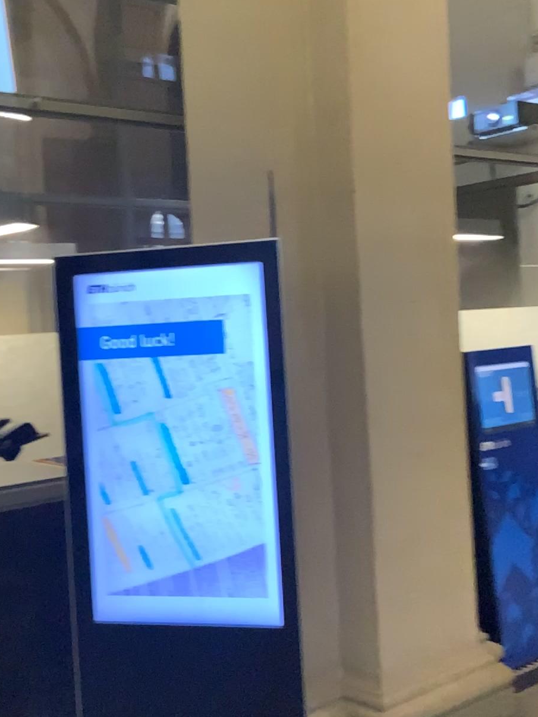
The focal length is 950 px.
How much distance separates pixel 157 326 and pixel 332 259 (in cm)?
70

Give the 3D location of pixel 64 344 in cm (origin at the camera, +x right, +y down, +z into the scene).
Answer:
(-67, -5, 310)

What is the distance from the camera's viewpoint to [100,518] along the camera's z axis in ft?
9.89

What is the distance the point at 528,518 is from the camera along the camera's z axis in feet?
13.9

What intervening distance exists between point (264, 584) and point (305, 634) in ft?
1.73

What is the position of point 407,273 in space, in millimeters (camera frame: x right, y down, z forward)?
(505, -311, 3462)

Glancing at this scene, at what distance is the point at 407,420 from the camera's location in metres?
3.44

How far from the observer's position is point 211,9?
11.2 feet

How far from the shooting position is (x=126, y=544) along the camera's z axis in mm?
3000

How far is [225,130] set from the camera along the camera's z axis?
345 centimetres

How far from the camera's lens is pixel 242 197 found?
3.45m

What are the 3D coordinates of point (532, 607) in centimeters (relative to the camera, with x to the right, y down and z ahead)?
(116, 110, 422)

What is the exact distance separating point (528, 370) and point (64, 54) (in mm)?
2518

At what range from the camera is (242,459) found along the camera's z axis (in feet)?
9.48

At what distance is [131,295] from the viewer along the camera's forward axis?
9.63ft

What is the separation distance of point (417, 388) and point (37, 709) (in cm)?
190

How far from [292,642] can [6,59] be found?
2528mm

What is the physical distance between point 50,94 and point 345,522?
2.25m
